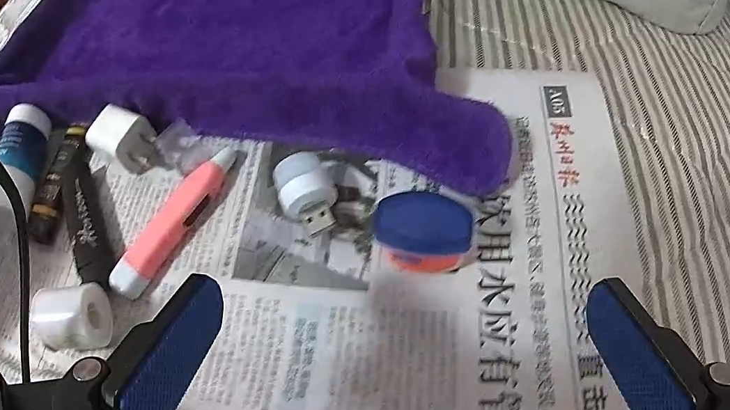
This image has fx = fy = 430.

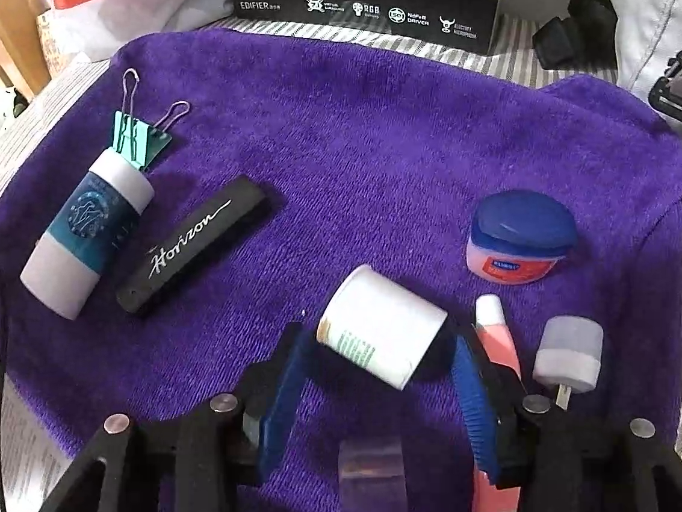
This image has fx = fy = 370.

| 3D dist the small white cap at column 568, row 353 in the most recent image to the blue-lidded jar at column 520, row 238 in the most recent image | 4.0 centimeters |
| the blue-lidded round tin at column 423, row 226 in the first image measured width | 3.7 centimeters |
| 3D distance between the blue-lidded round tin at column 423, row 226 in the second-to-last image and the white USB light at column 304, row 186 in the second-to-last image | 5.3 centimeters |
